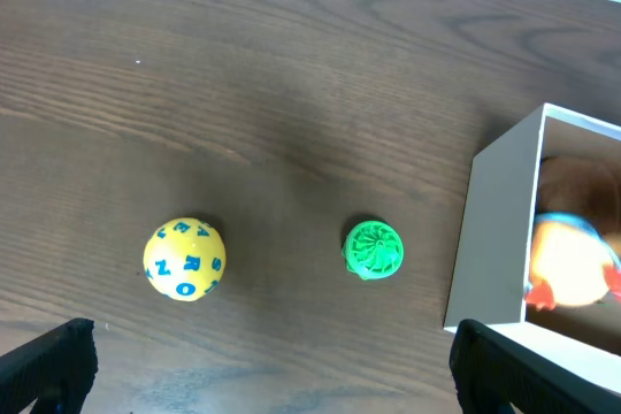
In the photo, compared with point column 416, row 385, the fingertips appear higher.
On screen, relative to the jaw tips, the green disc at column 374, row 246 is higher.
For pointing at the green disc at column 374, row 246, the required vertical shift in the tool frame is down.
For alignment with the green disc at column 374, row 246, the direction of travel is right.
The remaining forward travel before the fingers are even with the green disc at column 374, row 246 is 0.208 m.
